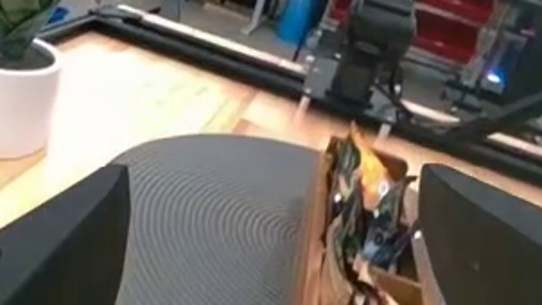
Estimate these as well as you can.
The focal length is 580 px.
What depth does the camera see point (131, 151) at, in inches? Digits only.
20.1
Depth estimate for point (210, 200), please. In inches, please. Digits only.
18.8
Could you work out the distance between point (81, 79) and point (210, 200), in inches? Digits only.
9.6
